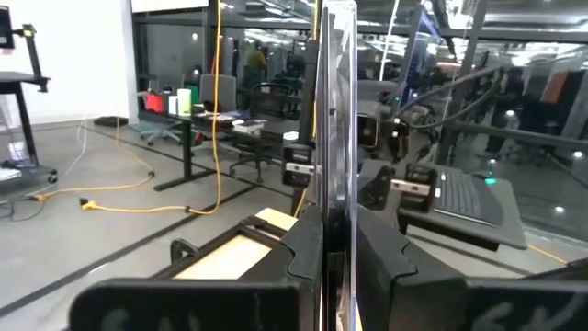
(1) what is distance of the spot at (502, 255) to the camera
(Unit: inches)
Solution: 99 inches.
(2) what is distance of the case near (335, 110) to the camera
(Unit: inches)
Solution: 3 inches.
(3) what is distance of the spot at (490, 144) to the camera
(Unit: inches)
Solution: 129 inches.
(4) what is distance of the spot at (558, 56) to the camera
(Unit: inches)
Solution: 114 inches.
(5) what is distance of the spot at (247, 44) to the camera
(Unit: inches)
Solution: 163 inches.
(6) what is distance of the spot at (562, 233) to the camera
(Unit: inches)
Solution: 122 inches.
